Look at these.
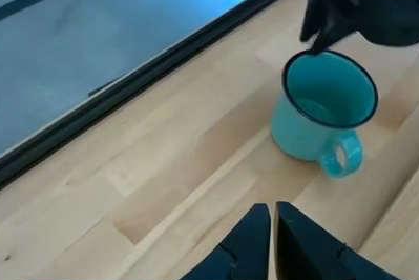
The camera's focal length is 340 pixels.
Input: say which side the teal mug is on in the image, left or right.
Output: right
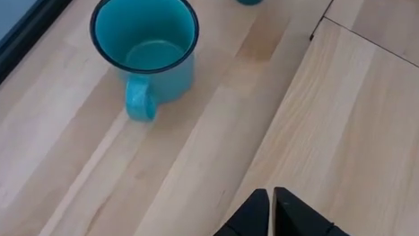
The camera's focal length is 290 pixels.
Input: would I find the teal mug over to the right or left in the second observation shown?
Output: left
